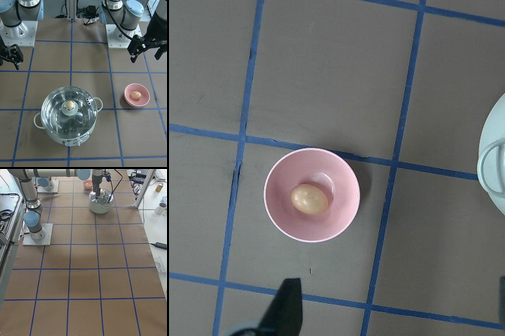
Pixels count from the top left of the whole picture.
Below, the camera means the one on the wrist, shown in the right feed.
Left or right of the claw is the egg at (310, 199)? Reply in plain English. From what I can see, left.
